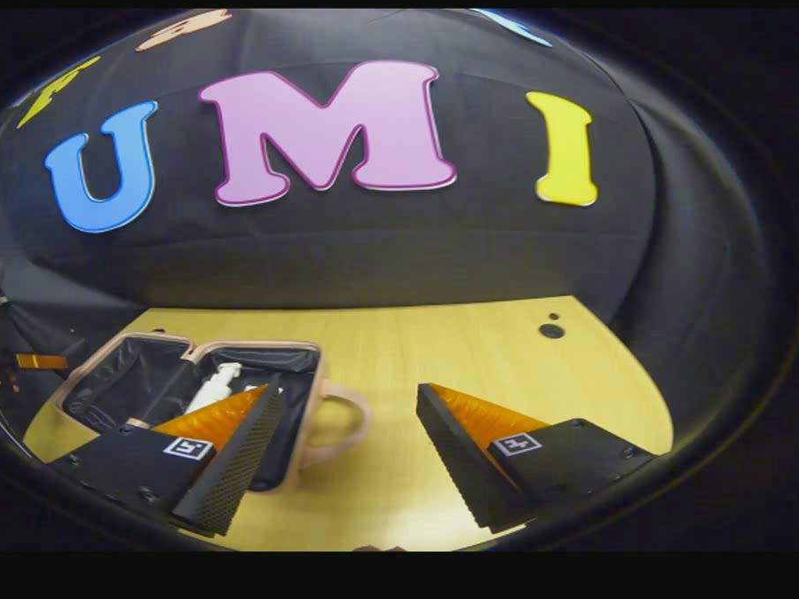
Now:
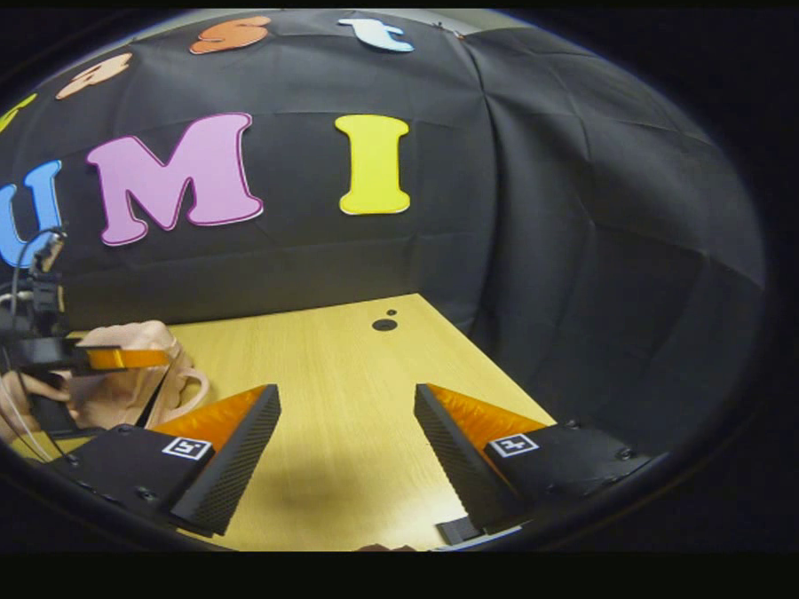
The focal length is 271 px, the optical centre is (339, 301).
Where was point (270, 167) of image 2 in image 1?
[461, 131]
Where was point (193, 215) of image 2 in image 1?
[362, 174]
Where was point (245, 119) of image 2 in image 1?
[429, 71]
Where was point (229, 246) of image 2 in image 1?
[396, 221]
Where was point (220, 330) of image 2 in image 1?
[357, 324]
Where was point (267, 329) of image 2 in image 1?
[421, 329]
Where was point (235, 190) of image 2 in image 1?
[423, 149]
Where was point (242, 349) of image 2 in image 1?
[394, 353]
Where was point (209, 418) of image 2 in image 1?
on the gripper
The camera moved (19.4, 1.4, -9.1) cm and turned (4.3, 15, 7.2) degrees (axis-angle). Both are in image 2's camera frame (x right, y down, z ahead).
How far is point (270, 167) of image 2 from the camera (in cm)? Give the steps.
Same point in image 1: (461, 131)
Lens distortion: too large to triangulate
Depth by eye ≈ 44.0 cm
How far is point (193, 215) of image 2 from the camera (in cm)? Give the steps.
Same point in image 1: (362, 174)
Lens distortion: too large to triangulate
Depth by eye ≈ 45.1 cm
